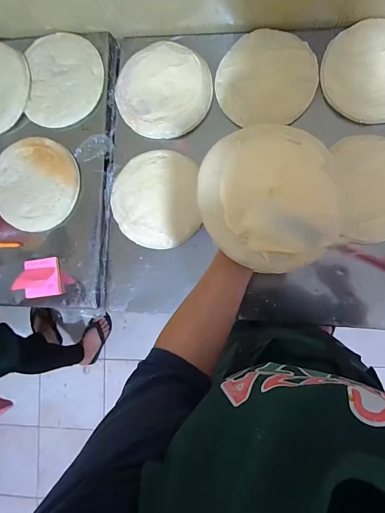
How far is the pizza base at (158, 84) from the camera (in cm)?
65.6
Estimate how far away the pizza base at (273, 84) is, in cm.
64.1
